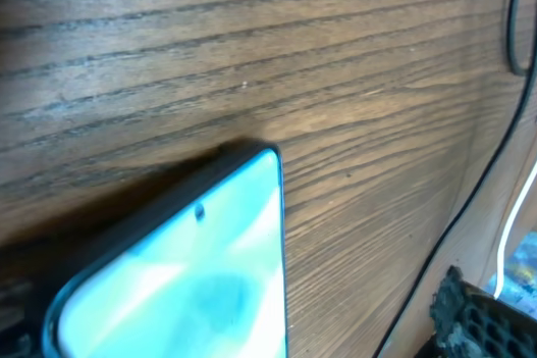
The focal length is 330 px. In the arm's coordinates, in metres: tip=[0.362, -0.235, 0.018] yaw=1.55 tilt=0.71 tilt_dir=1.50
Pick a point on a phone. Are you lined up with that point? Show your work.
Phone: pixel (173, 290)
Spot straight below the gripper: (250, 262)
Gap right in the picture ≈ -0.026 m
Gap up in the picture ≈ 0.009 m, after correcting for the viewing angle (in raw pixels, the point is below the landing spot)
Picture right, in the arm's axes = (cos(yaw), sin(yaw)) = (cos(1.55), sin(1.55)) = (0.021, 1.000)
Picture up, in the arm's axes = (-sin(yaw), cos(yaw)) = (-1.000, 0.021)
Move = gap right · picture right + gap up · picture up = -0.026 · (0.021, 1.000) + 0.009 · (-1.000, 0.021) = (-0.010, -0.026) m
New position = tip + move = (0.362, -0.235) + (-0.010, -0.026) = (0.352, -0.261) m
Length of the move = √((-0.010)² + (-0.026)²) = 0.028 m
Lined up (within 0.02 m)? 0.028 ≥ 0.02, so no
